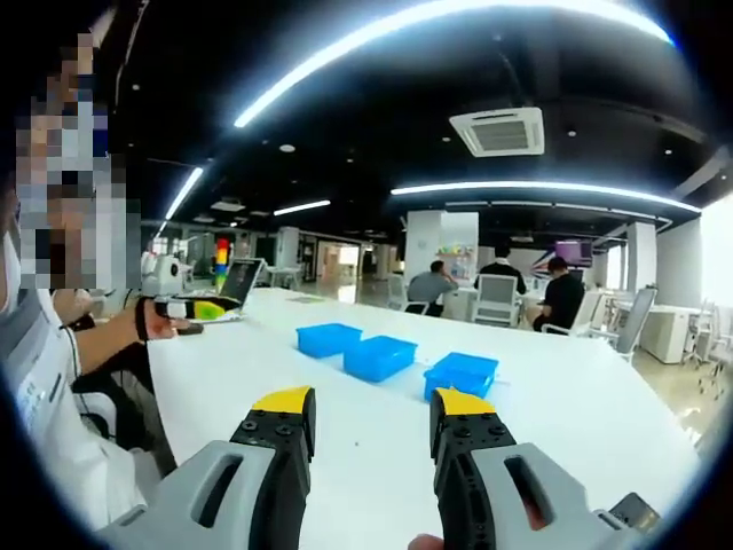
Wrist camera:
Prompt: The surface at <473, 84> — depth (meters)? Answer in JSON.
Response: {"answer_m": 1.51}

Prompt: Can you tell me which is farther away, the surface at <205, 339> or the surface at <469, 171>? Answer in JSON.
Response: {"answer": "surface at <469, 171>"}

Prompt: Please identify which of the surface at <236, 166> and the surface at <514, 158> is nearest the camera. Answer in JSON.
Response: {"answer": "surface at <514, 158>"}

